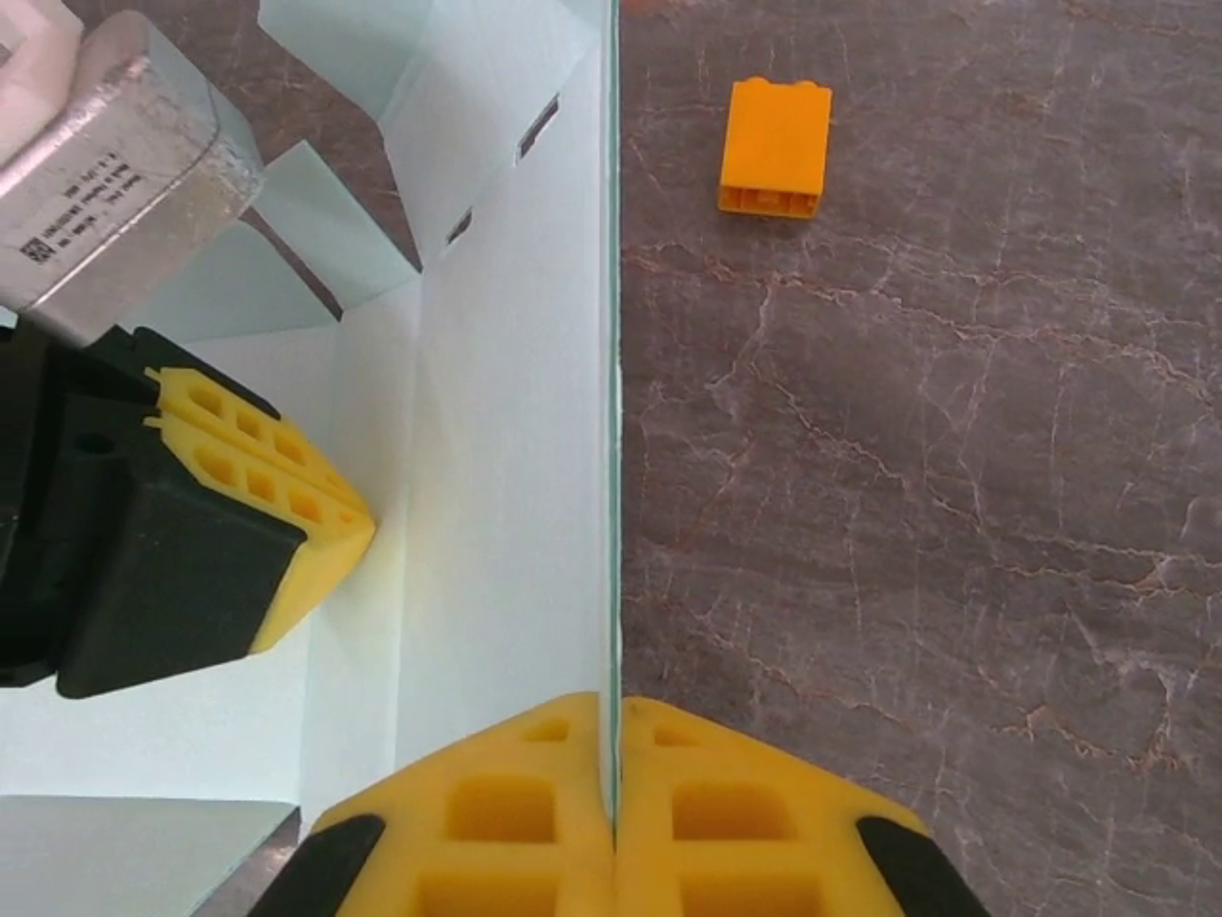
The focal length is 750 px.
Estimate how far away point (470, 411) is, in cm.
16.3
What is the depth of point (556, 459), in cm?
12.1
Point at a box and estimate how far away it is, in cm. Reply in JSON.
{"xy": [461, 392], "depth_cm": 17.0}
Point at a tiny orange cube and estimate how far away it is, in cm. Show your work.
Location: (774, 163)
Opposite edges: (768, 214), (782, 85)
Span in pixels = √((782 − 768)² + (214 − 85)²) = 130 px
True span ≈ 4.1 cm
Depth = focal length × true span / span in pixels = 750 × 4.1 / 130 = 23.7 cm
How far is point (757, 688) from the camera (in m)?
0.214
